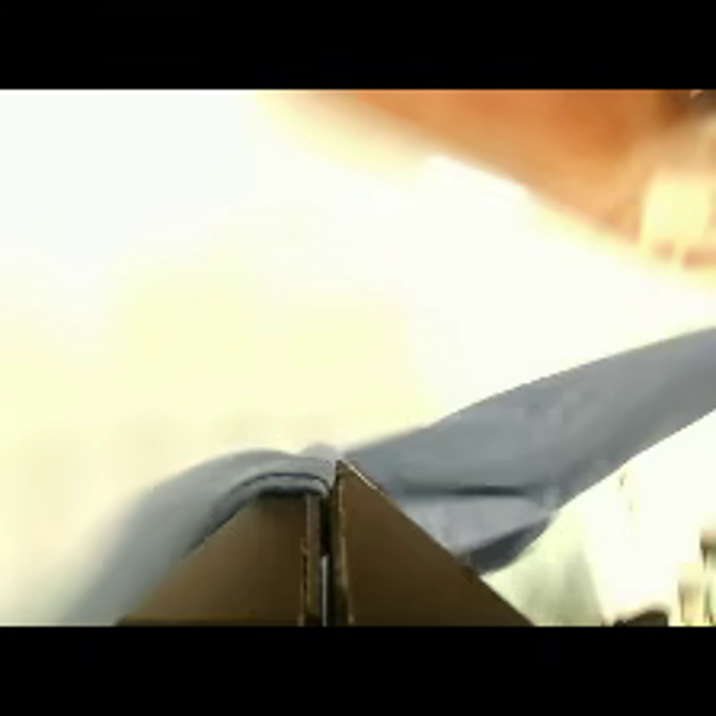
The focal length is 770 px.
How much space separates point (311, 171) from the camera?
644 mm

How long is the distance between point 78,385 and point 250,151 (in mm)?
248

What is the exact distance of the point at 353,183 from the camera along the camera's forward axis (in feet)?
2.250

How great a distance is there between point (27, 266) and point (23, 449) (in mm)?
98

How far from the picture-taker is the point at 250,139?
1.953 ft

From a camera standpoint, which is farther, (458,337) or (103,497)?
(458,337)

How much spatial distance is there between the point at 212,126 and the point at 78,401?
24.2cm

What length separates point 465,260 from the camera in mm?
786

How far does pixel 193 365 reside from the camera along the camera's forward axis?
503 millimetres

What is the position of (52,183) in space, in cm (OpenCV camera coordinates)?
(-16.2, -10.8, 44.2)

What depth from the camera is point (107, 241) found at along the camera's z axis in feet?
1.505

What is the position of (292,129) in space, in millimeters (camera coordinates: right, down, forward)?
(-34, -201, 640)

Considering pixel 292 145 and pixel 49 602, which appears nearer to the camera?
pixel 49 602

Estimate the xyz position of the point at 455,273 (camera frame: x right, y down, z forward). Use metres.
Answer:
(0.121, -0.097, 0.764)

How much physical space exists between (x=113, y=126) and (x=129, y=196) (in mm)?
49

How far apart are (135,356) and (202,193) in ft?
0.446

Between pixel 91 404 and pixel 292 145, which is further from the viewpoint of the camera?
pixel 292 145

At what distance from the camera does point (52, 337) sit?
426mm

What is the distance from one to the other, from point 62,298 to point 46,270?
18 millimetres

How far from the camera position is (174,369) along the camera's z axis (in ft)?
1.610

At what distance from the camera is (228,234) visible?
54.2 cm
